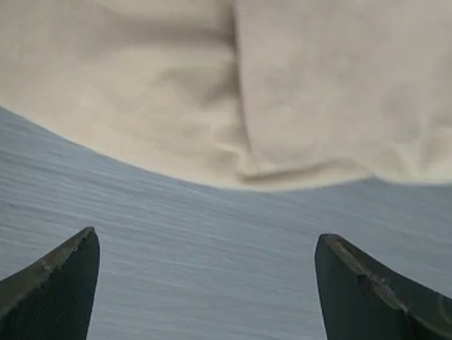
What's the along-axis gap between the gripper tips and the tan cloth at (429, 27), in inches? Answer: 6.0 in or so.
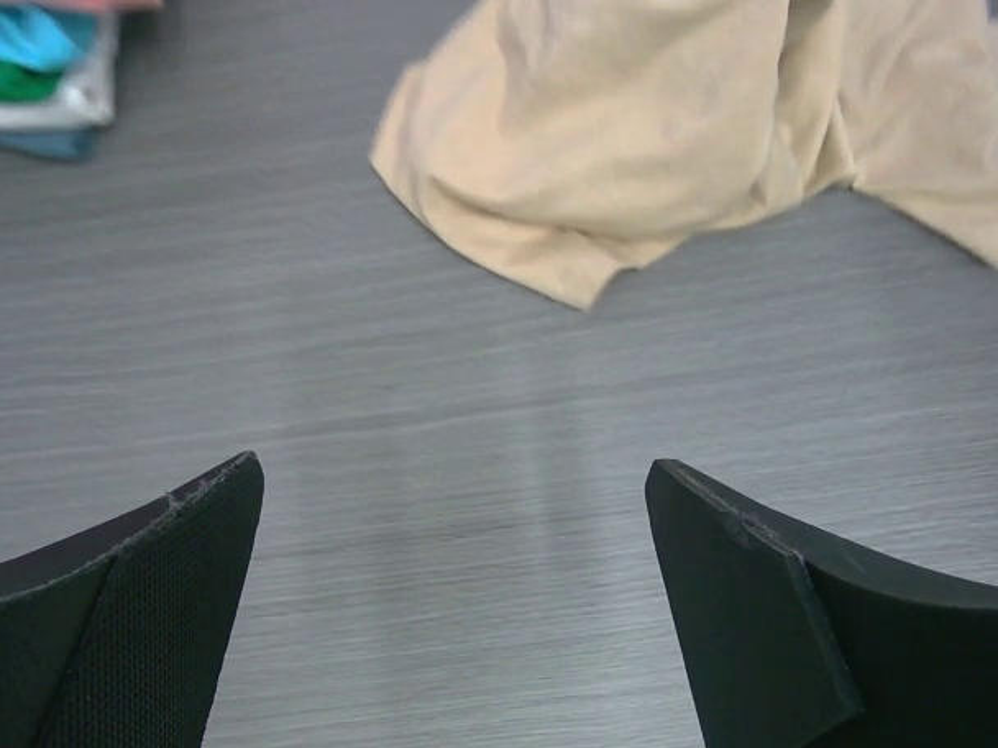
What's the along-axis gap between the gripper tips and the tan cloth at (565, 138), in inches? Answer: 9.3 in or so.
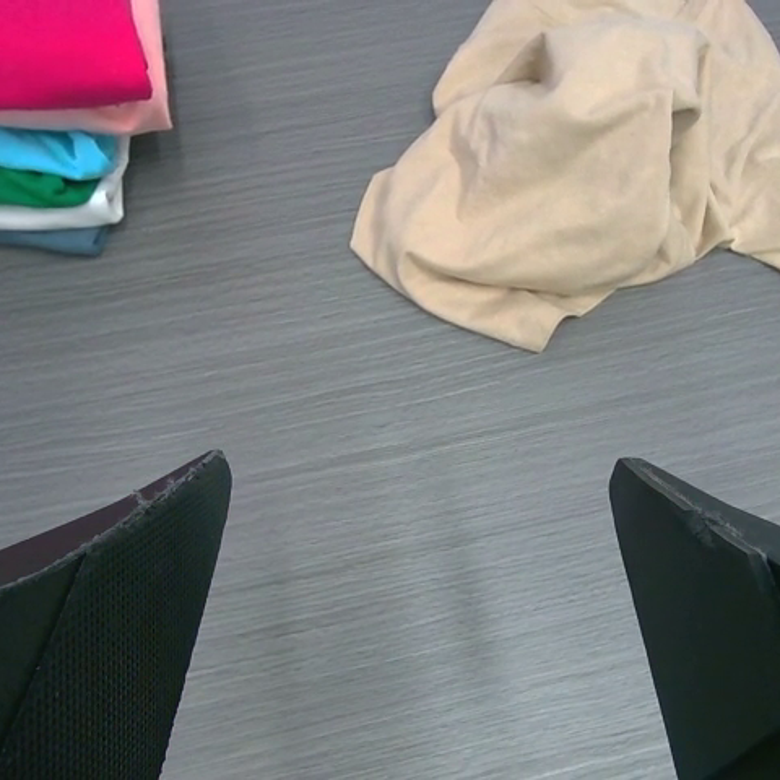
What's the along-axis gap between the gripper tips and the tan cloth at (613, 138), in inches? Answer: 11.6 in or so.
